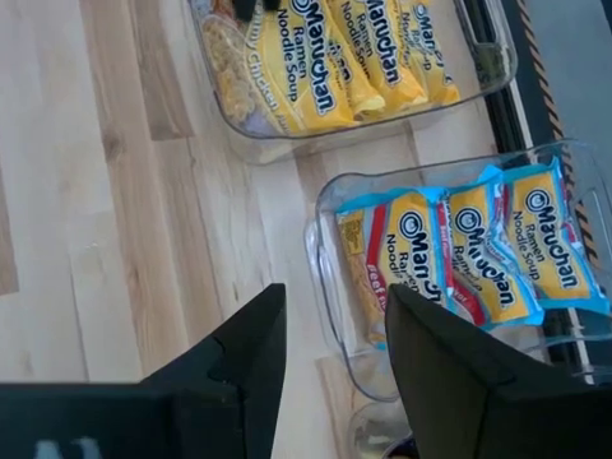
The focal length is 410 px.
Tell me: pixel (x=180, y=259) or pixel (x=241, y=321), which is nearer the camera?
Pixel (x=241, y=321).
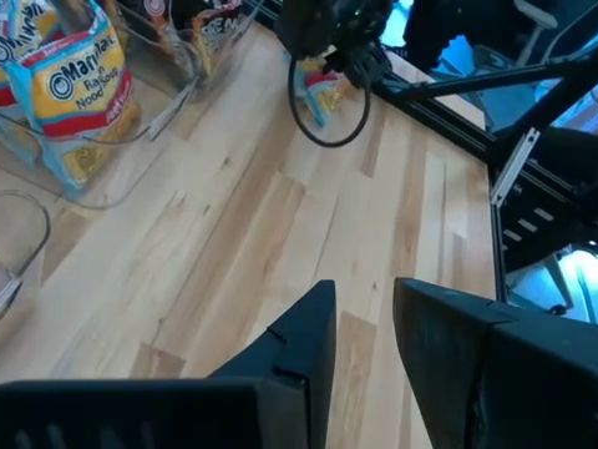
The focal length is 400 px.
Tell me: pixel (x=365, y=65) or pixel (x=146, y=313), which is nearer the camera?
Pixel (x=146, y=313).
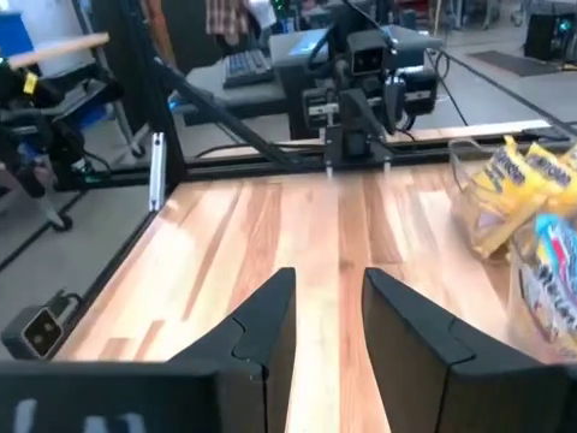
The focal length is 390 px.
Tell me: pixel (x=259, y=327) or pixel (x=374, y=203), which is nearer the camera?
Pixel (x=259, y=327).
